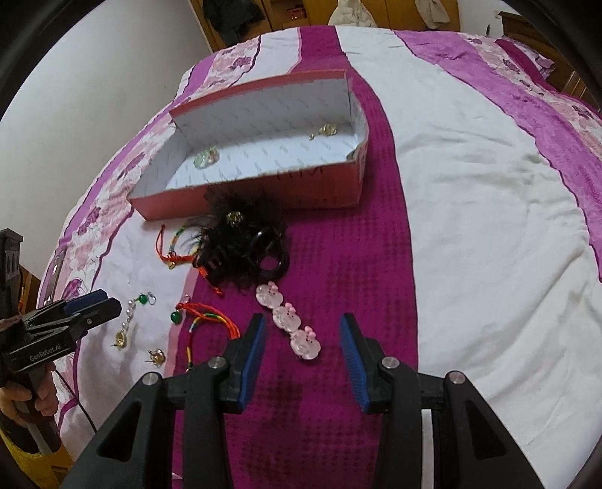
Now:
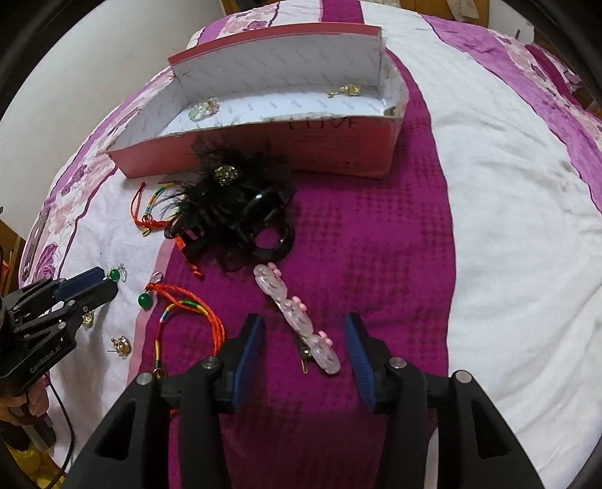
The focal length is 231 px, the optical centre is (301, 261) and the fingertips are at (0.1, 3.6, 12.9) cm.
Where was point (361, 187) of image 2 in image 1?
[337, 217]
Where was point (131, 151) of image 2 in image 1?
[151, 199]
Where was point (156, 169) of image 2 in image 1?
[172, 213]
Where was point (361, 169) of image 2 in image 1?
[336, 203]
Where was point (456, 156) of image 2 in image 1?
[415, 179]
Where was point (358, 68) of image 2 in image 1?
[332, 109]
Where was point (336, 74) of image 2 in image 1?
[314, 116]
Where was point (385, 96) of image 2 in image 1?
[357, 132]
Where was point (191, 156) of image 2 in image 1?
[203, 202]
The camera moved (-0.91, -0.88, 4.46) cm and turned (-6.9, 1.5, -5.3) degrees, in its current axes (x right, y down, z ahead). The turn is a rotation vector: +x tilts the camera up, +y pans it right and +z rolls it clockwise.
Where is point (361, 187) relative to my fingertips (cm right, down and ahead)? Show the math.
Same point in image 1: (337, 217)
Lens distortion: too large to triangulate
Depth ≈ 13.8 cm
Right of the camera ≈ 3.8 cm
Down from the camera ≈ -4.7 cm
Offset = (right, down, depth) - fingertips = (3.8, -4.7, 13.8) - (0.1, 3.6, 12.9) = (3.7, -8.3, 0.9) cm
Between the fingers? no
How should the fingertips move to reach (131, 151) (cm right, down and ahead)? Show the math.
Same point in image 1: (151, 199)
Lens distortion: too large to triangulate
Depth ≈ 14.7 cm
Right of the camera ≈ -15.1 cm
Down from the camera ≈ -9.8 cm
Offset = (right, down, depth) - fingertips = (-15.1, -9.8, 14.7) - (0.1, 3.6, 12.9) = (-15.2, -13.4, 1.8) cm
Between the fingers? no
